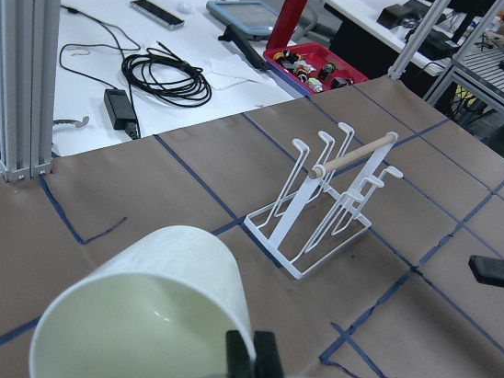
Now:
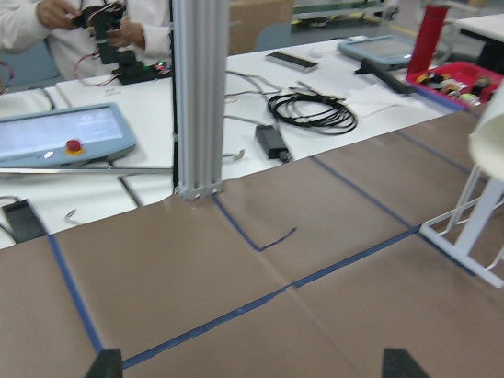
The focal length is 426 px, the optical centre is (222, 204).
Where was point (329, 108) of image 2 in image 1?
[186, 76]
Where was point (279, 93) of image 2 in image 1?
[137, 51]
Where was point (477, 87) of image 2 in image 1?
[324, 72]
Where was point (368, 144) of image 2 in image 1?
[213, 126]
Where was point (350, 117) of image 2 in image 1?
[206, 89]
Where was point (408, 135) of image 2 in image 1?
[252, 119]
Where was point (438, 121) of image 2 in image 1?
[281, 107]
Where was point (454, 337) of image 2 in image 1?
[252, 327]
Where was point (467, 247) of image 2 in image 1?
[279, 240]
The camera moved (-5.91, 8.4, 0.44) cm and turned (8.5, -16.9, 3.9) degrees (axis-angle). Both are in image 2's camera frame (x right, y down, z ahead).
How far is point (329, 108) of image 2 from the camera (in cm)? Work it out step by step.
Same point in image 1: (186, 76)
Lens distortion: small
Corrected for the turn = (186, 76) rotated by (-8.5, 16.9, -3.9) degrees = (306, 140)
Parallax in y = 140 - 108 = 32 px
Pixels from centre = 140 - 204 = -64 px
Depth = (focal length * move down - pixels from centre * move ahead) / parallax = (426 * 8.4 - (-64) * 0.44) / 32 = (3578.4 - (-28.16)) / 32 = 3606.56 / 32 = 112.7 cm
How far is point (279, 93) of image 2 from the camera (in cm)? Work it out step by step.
Same point in image 1: (137, 51)
Lens distortion: small
Corrected for the turn = (137, 51) rotated by (-8.5, 16.9, -3.9) degrees = (257, 123)
Parallax in y = 123 - 93 = 30 px
Pixels from centre = 123 - 204 = -81 px
Depth = (focal length * move down - pixels from centre * move ahead) / parallax = (426 * 8.4 - (-81) * 0.44) / 30 = (3578.4 - (-35.64)) / 30 = 3614.04 / 30 = 120.5 cm
